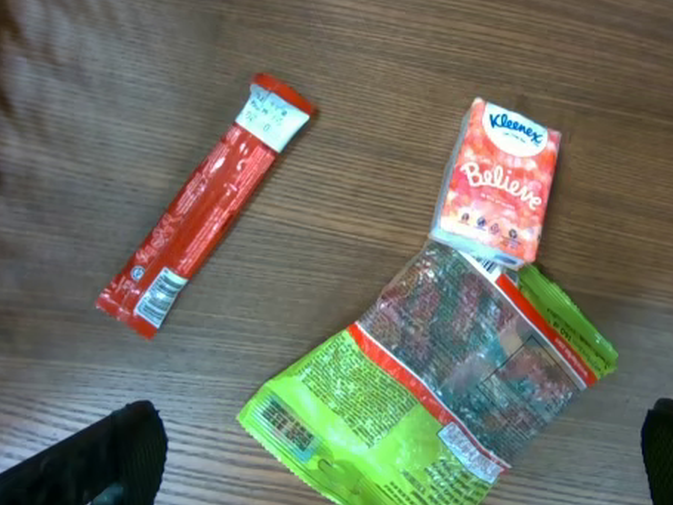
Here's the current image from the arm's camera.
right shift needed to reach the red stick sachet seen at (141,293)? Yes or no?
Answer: no
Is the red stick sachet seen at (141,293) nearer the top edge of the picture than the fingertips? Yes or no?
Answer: Yes.
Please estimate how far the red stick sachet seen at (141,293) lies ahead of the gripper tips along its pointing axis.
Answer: About 14.6cm, forward only.
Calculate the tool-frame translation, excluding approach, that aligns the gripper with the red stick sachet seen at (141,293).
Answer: It's 13.9cm to the left and 5.6cm down in the gripper's frame.
